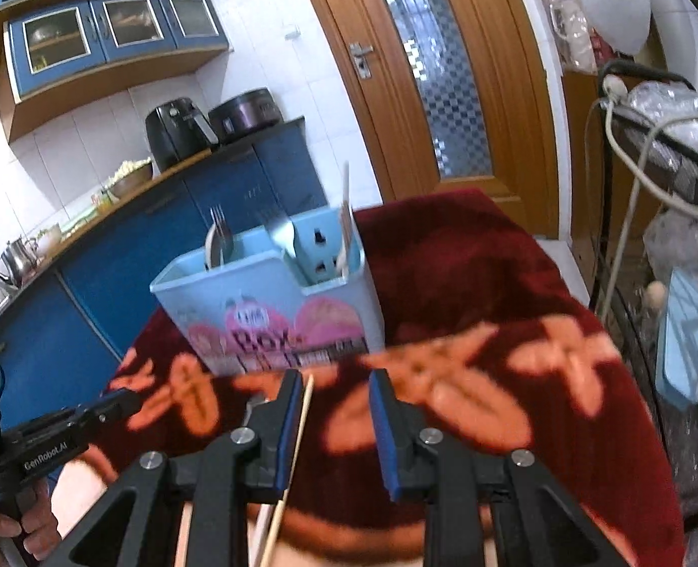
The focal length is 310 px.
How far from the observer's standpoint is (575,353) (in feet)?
0.586

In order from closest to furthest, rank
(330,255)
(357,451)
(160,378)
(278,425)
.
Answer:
(278,425) → (357,451) → (330,255) → (160,378)

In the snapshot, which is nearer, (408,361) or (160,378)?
(408,361)

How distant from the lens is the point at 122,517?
4.2 cm

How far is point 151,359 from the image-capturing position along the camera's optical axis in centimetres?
36.0

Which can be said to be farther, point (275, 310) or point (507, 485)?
point (275, 310)

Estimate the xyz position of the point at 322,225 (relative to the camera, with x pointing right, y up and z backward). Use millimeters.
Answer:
(-22, 49, -257)

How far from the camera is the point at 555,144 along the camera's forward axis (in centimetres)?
100.5

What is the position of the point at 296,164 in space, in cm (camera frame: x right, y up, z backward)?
(-23.7, 55.3, -133.8)

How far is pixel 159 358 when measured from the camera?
0.359 meters

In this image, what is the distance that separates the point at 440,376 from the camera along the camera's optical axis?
0.209 m

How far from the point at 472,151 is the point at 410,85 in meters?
0.392

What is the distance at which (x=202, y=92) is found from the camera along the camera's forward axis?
1.354 metres

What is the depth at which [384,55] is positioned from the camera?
1.049m

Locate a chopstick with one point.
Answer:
(298, 434)

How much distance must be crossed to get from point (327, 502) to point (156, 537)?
140mm

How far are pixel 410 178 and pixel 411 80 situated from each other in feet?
1.537

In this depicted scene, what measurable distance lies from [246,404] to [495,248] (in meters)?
0.286
